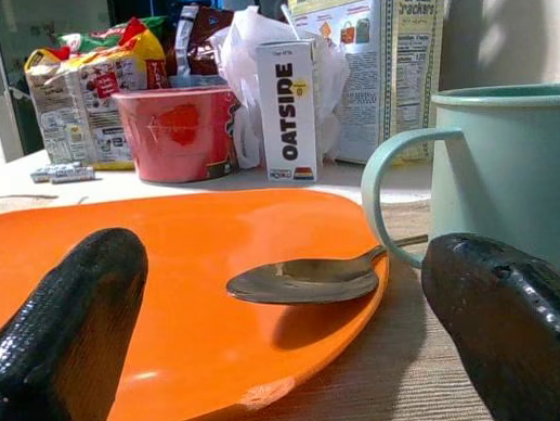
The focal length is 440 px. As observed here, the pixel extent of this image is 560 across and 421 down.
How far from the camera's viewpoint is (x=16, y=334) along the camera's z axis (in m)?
0.058

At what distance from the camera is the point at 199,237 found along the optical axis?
246 millimetres

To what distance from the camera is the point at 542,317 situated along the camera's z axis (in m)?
0.068

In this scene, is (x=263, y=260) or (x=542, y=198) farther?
(x=263, y=260)

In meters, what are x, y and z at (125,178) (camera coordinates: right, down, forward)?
(-0.161, -0.033, 0.448)

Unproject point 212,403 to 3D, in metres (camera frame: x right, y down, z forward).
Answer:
(-0.018, 0.051, 0.113)

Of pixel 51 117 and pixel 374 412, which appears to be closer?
pixel 374 412

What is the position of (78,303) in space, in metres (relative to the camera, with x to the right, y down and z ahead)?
(-0.031, 0.014, 0.065)

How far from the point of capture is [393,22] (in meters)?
0.371

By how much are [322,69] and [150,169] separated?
0.585 ft

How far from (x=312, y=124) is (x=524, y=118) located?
0.235 metres

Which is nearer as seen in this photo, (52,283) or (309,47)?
(52,283)

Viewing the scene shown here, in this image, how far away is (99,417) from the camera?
70mm

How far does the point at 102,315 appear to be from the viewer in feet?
0.232

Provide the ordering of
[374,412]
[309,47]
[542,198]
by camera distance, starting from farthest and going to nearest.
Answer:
[309,47] → [542,198] → [374,412]

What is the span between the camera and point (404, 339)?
0.503ft

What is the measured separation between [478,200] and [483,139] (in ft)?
0.072

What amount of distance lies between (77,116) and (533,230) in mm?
458

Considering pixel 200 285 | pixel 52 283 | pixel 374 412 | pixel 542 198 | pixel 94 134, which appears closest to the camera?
pixel 52 283

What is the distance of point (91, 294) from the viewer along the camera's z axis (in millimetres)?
68

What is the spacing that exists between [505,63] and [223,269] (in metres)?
0.340

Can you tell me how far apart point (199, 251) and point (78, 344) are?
6.58 inches

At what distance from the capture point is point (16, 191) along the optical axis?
1.340 ft
